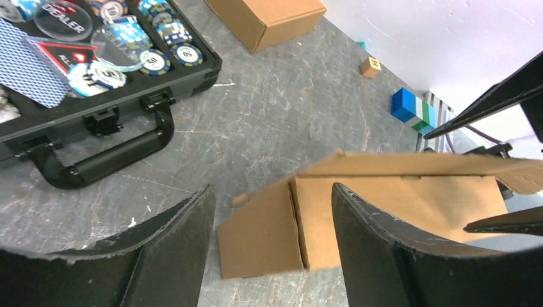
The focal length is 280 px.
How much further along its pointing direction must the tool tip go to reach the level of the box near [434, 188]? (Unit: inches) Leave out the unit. 1.9
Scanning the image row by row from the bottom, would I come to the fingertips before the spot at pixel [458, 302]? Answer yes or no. No.
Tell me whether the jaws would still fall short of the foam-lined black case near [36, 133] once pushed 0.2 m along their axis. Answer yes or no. No.
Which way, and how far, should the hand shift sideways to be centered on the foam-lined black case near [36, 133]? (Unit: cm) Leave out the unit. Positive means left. 21.1
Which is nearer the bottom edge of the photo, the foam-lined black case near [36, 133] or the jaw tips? The jaw tips.
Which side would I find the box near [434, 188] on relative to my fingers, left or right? right
